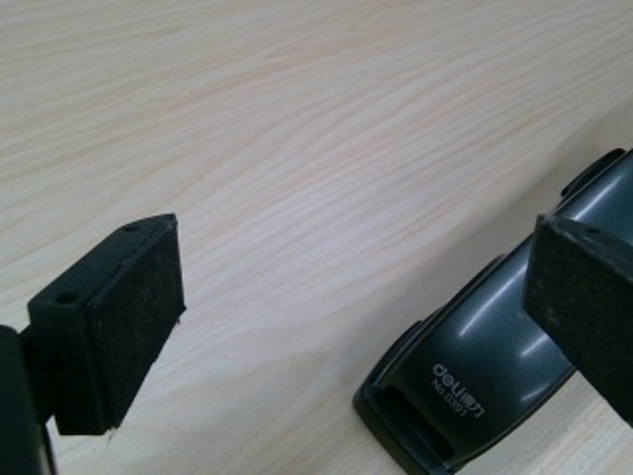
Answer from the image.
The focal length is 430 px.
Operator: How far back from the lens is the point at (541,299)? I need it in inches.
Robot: Depth: 3.8 inches.
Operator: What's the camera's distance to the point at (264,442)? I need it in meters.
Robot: It's 0.172 meters away.
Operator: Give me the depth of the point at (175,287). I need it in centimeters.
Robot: Its depth is about 9.9 centimeters.
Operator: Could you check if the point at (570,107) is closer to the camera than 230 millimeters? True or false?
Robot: false
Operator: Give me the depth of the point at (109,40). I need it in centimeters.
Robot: Its depth is about 29.3 centimeters.
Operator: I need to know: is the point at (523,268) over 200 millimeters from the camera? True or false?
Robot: false
